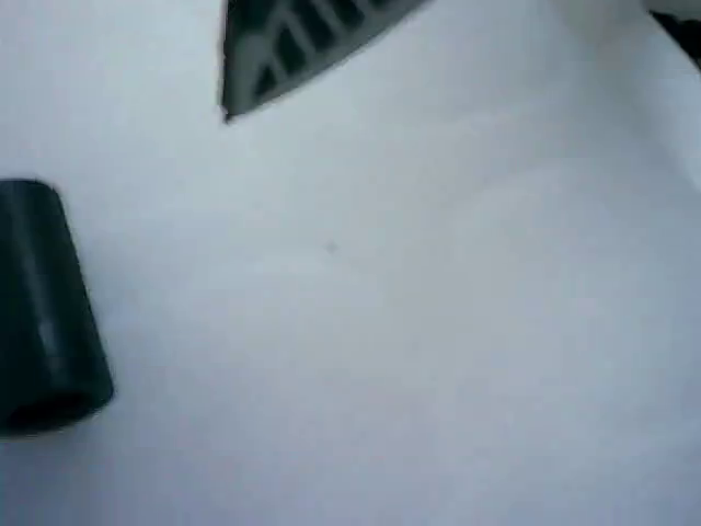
the point at 204,46 camera depth	17.2 cm
